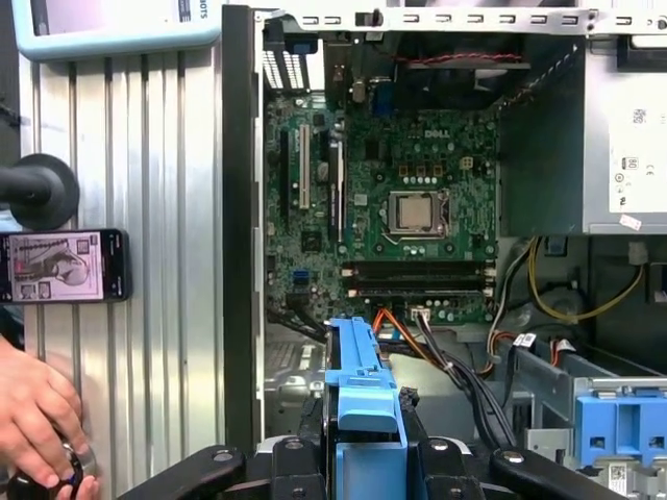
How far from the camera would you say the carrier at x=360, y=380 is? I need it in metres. Close to 0.145 metres.
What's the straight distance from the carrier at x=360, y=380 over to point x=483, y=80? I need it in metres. They're about 0.290 metres apart.
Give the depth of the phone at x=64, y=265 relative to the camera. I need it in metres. Estimated at 0.440 metres.
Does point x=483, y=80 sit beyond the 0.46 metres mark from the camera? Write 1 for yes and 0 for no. 0
